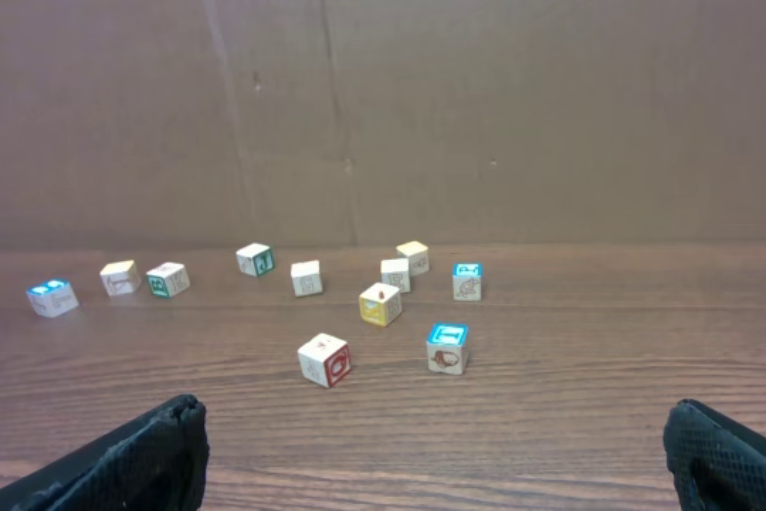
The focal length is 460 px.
Were the two exactly the same model, which would appear tinier in this gripper's view, the green-faced cube located at 254,256 or the wooden cube located at 324,355? the green-faced cube
Which side of the green-faced cube located at 254,256 is the inner side, facing the bee cube located at 51,297, in the image, right or left? left
If paint floods the photo upward from the bottom, does the wooden cube located at 324,355 stay clear of it longer than the green-faced cube located at 254,256? no
If the arm on the image's right takes whichever of the two is further right, which does it take, the wooden cube located at 324,355 or the bee cube located at 51,297? the wooden cube
